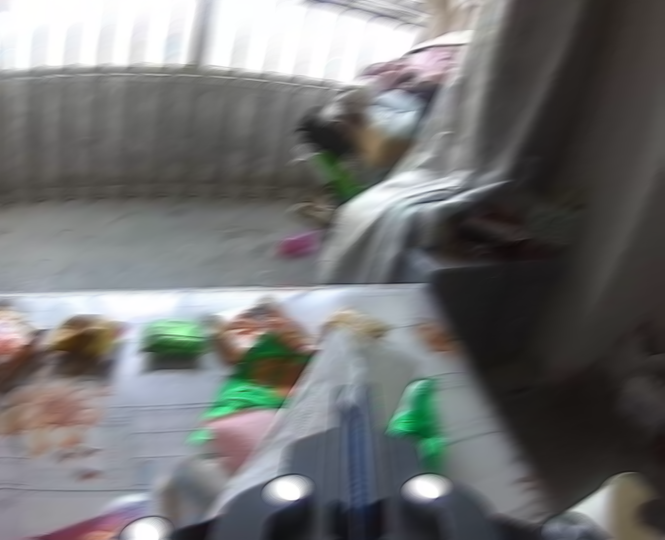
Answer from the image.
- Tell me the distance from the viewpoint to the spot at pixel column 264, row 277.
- 1.56 m
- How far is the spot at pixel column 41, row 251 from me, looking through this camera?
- 1.40 m
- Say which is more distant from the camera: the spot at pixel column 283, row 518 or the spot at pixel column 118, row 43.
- The spot at pixel column 118, row 43
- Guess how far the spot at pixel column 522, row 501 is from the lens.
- 0.38 m
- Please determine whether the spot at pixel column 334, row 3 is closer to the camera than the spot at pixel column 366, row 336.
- No
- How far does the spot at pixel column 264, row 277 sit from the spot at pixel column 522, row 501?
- 1.27 m
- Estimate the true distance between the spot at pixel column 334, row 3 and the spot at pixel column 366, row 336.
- 1.77 m
